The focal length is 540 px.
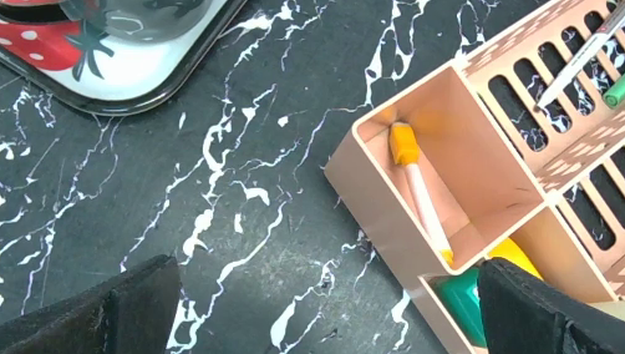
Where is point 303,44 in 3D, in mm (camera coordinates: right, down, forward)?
(-5, -83, 347)

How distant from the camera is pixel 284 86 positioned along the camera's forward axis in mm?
339

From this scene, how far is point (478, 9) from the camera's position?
0.370m

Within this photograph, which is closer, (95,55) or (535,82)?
(95,55)

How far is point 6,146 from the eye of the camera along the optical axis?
310 mm

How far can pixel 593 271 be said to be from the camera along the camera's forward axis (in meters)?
0.249

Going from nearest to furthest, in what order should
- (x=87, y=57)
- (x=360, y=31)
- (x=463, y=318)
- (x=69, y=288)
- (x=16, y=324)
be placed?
(x=16, y=324) → (x=463, y=318) → (x=69, y=288) → (x=87, y=57) → (x=360, y=31)

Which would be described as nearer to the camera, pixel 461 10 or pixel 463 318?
pixel 463 318

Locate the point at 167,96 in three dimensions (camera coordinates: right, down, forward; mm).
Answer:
(-81, -45, 314)

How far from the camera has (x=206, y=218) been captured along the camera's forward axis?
1.039 ft

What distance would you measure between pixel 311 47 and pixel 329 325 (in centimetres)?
17.2

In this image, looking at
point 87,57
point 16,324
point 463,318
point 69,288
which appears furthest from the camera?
point 87,57

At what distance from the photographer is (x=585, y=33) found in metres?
0.372

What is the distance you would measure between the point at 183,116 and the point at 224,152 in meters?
0.032

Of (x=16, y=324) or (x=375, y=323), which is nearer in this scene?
(x=16, y=324)

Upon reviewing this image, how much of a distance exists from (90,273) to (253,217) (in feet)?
0.307

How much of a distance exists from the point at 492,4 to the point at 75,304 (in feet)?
1.143

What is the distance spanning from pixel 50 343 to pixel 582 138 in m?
0.345

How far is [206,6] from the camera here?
1.062 feet

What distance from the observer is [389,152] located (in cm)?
33.5

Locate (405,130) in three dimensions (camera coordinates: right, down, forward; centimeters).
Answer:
(5.7, -2.8, 32.8)

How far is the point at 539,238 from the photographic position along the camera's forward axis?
27.2 cm

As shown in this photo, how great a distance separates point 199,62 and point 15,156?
0.115 meters
